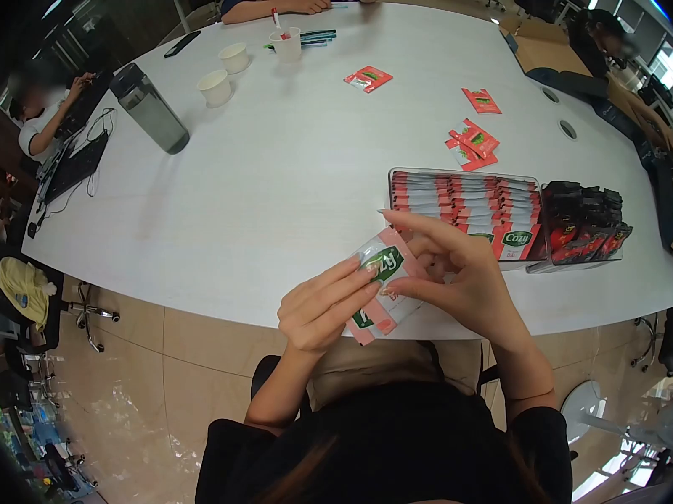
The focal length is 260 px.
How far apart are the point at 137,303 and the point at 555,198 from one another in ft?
5.432

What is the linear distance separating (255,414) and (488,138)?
1.900ft

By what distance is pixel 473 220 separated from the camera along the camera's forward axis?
26.0cm

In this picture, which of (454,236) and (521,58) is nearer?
(454,236)

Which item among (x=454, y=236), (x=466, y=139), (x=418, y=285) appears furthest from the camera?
(x=466, y=139)

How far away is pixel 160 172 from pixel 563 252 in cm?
67.1

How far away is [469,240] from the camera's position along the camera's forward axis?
171mm

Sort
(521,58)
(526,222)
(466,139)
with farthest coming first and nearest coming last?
(521,58), (466,139), (526,222)

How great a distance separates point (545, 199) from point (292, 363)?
14.76 inches

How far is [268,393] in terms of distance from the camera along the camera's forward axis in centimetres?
30.7

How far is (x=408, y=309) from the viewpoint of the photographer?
0.708 feet

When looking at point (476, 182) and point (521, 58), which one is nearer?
point (476, 182)

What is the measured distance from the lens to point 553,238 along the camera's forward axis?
253 millimetres

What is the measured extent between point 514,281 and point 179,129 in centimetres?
62.0

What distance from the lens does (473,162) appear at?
0.346 meters

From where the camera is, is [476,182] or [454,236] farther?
[476,182]

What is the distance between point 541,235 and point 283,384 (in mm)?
391

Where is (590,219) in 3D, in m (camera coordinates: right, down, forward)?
(0.356, -0.045, 0.226)

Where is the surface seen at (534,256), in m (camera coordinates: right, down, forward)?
(0.274, 0.006, 0.281)

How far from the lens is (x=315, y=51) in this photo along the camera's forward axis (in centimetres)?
46.3

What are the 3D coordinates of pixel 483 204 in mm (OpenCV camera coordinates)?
(169, -55, 259)

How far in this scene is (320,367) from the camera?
1.603ft

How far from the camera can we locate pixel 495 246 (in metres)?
0.278
